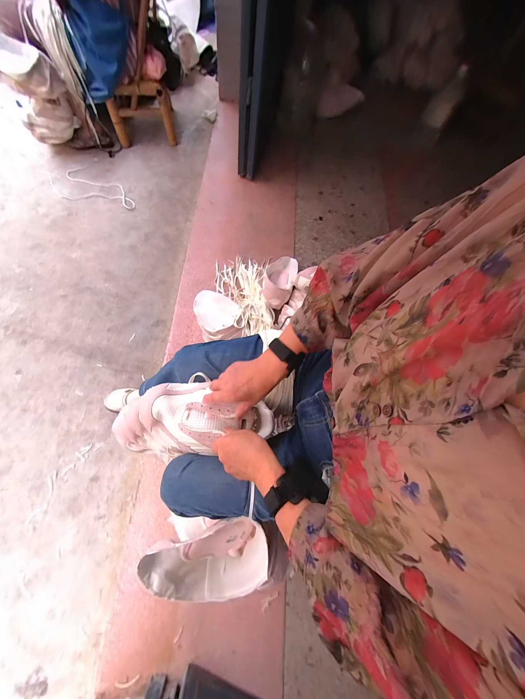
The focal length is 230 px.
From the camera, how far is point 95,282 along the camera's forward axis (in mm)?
1001

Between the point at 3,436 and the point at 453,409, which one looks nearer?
the point at 453,409

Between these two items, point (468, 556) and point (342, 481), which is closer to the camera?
point (468, 556)

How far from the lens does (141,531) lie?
27.93 inches

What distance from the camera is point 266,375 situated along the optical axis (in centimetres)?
36.8

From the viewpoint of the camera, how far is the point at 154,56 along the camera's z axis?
102.2cm

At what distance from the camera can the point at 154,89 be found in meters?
1.11

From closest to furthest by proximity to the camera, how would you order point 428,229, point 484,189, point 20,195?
point 484,189, point 428,229, point 20,195

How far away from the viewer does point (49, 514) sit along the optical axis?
2.418 ft

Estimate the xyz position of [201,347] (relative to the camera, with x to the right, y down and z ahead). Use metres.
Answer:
(-0.130, -0.004, 0.493)

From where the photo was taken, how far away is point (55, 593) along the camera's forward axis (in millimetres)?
693

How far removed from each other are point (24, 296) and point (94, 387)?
533 millimetres

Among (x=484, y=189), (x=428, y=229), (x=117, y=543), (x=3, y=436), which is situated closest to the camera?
(x=484, y=189)

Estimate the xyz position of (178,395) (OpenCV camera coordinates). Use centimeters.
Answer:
(-16.0, 8.8, 44.0)

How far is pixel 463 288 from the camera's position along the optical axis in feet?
0.56

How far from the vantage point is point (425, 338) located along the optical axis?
0.18m

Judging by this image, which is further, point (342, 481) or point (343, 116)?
point (343, 116)

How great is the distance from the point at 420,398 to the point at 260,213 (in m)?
1.27

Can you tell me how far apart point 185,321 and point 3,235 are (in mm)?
965

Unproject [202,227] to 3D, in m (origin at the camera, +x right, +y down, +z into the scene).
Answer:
(-0.298, -0.605, 1.141)

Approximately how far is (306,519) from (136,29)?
1.72 m

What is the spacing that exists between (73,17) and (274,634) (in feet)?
7.48

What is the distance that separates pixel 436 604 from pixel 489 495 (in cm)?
8.3
